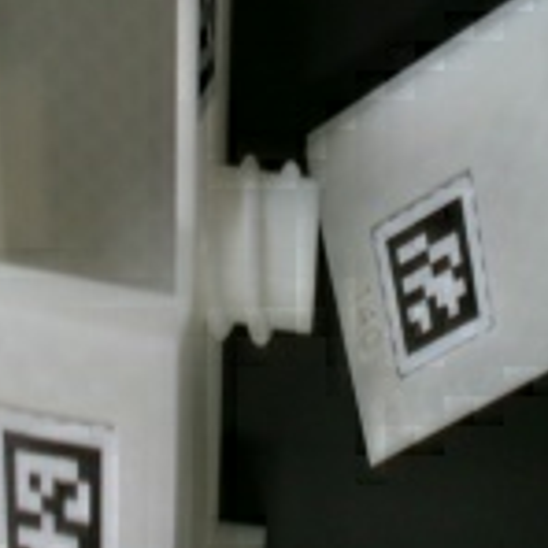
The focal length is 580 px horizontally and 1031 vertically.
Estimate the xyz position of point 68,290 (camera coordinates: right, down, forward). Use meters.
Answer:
(-0.038, 0.002, 0.111)

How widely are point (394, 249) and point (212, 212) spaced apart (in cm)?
5.1

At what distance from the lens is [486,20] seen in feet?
0.471

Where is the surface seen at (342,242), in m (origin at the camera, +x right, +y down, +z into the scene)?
(0.018, -0.005, 0.152)

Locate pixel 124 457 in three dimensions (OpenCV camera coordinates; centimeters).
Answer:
(-2.9, 2.0, 11.6)

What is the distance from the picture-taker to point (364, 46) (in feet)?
0.504

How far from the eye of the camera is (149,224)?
6.54 inches

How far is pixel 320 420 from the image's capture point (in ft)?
0.575

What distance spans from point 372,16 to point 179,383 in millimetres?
77

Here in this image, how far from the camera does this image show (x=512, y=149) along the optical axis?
14.3 cm

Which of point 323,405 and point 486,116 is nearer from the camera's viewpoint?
point 486,116

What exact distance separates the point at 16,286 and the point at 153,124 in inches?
2.21

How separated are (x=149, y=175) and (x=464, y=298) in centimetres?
8.7

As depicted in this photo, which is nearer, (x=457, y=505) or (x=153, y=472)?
(x=153, y=472)

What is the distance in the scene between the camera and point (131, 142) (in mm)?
162

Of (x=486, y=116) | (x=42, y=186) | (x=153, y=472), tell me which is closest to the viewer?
(x=153, y=472)

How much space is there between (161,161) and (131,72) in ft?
0.049

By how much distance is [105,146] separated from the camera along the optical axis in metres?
0.162

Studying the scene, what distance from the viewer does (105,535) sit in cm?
12.0

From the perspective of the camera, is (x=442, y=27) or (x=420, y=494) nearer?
(x=442, y=27)

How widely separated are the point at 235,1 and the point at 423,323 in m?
0.069

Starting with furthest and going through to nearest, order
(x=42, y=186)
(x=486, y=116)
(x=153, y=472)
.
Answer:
(x=42, y=186), (x=486, y=116), (x=153, y=472)

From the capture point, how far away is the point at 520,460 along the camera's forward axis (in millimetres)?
173
